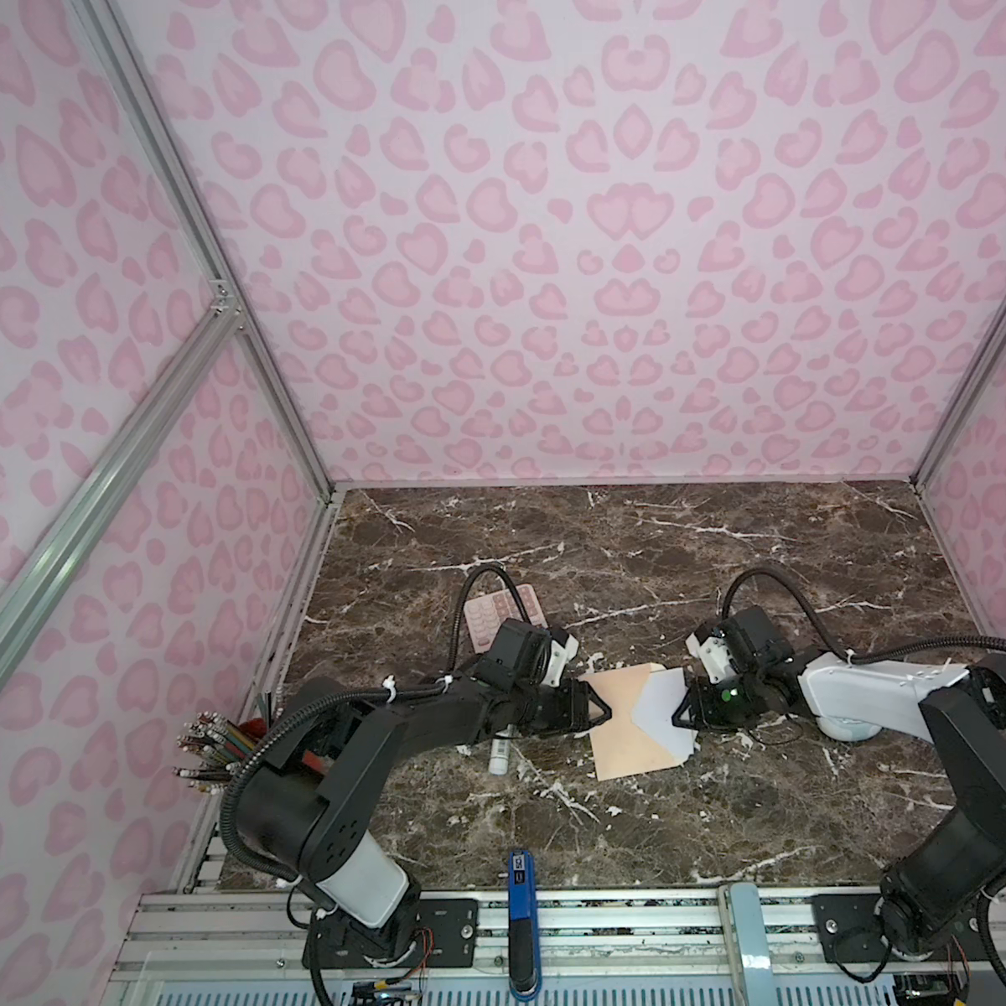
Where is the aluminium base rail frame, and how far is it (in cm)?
(681, 947), 73.9 cm
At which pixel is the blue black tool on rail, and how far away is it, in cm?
(524, 936), 72.3 cm
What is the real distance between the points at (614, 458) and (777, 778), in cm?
64.4
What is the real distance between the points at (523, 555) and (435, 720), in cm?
55.1
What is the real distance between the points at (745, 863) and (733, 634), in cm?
29.7
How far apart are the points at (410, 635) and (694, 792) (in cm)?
50.3
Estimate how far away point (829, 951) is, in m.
0.732
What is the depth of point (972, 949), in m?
0.731
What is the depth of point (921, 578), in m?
1.084
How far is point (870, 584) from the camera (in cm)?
107.4
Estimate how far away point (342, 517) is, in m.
1.191
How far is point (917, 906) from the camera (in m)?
0.639
